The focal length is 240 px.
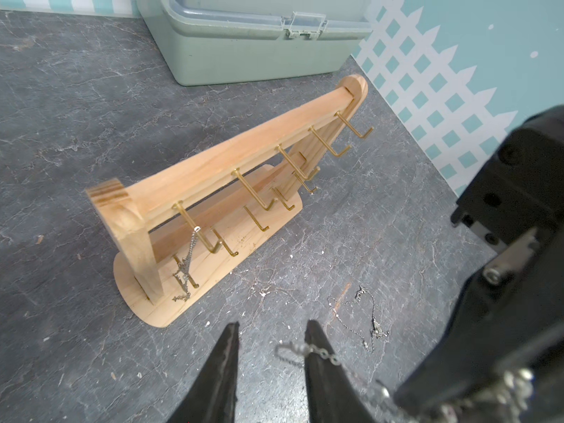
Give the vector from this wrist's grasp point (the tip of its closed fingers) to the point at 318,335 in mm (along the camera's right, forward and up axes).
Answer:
(17, -10, 7)

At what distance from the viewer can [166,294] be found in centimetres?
23.8

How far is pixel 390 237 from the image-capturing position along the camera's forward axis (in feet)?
1.39

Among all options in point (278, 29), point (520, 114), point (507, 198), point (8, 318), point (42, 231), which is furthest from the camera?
point (520, 114)

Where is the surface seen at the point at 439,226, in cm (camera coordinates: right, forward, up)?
(31.7, 49.5, -2.7)

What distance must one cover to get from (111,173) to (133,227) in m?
0.24

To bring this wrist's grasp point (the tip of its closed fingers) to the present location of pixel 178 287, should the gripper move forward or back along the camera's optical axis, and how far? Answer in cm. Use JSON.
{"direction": "forward", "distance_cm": 14.8}

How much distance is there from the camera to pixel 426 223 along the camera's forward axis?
18.94 inches

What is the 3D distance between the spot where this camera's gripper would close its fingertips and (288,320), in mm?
211

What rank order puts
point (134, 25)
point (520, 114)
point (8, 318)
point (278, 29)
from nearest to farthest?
point (8, 318) → point (278, 29) → point (134, 25) → point (520, 114)

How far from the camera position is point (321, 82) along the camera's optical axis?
0.54 meters

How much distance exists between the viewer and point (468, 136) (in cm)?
57.2

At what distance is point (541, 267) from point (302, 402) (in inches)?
10.63

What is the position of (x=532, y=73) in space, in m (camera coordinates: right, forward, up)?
(0.475, 0.467, 0.247)

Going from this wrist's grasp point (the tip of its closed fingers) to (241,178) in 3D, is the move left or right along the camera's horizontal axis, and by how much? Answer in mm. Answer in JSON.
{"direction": "left", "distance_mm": 20}

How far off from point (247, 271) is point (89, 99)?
0.995 ft

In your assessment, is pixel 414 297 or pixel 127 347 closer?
pixel 127 347

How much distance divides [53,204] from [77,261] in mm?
66

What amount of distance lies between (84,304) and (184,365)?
0.364ft

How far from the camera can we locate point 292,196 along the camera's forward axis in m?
0.35

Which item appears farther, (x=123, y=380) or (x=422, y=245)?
(x=422, y=245)

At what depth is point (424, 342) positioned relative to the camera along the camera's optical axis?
362 mm

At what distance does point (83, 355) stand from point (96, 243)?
9.9cm

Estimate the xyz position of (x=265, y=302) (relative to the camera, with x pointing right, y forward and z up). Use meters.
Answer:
(-0.020, 0.291, -0.104)

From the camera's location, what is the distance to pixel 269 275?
1.007 feet

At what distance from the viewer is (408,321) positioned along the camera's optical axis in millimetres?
365

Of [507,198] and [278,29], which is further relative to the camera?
[278,29]
